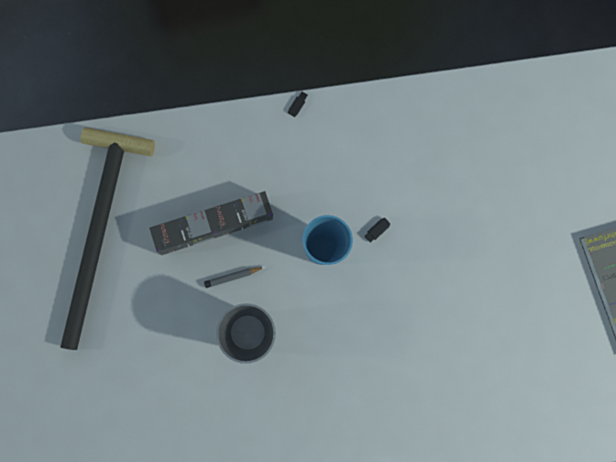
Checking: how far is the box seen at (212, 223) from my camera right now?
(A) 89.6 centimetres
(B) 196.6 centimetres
(A)
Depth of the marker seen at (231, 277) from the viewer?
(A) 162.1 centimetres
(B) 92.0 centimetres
(B)
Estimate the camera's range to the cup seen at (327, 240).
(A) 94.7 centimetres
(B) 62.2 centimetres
(A)
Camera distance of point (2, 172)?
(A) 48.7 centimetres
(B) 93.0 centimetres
(B)
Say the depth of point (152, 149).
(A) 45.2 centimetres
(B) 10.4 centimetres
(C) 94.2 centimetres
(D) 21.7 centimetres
(C)
